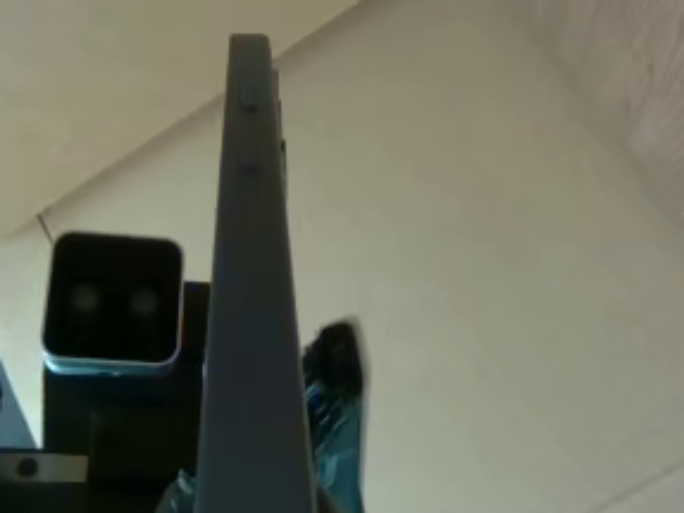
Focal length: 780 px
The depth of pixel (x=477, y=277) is 0.872 m.
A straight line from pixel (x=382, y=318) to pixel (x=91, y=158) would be 0.380 m long.
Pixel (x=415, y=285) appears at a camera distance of 0.881 m.
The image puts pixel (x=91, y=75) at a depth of 0.700 m.
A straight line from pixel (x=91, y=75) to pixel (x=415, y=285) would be 0.415 m long.
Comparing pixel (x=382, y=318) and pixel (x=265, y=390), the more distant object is pixel (x=382, y=318).
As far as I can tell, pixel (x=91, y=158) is 0.870 m from the camera.
